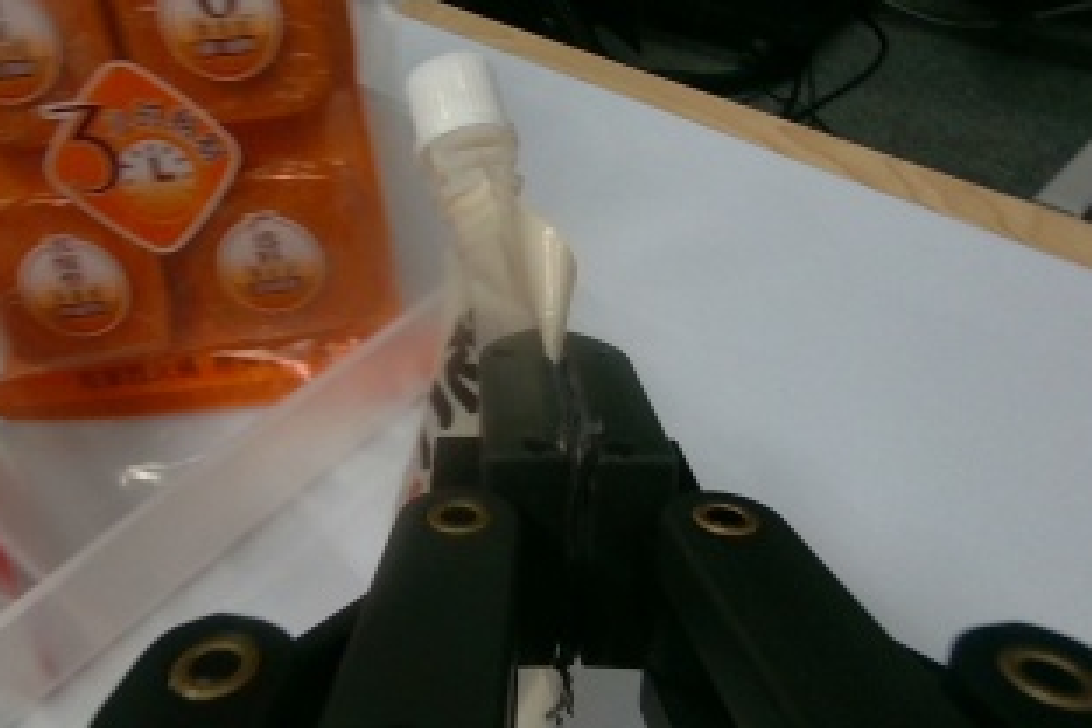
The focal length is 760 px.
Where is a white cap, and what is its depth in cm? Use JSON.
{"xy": [449, 85], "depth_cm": 10.4}
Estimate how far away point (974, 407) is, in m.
0.250
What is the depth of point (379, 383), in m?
0.254
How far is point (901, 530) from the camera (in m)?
0.225
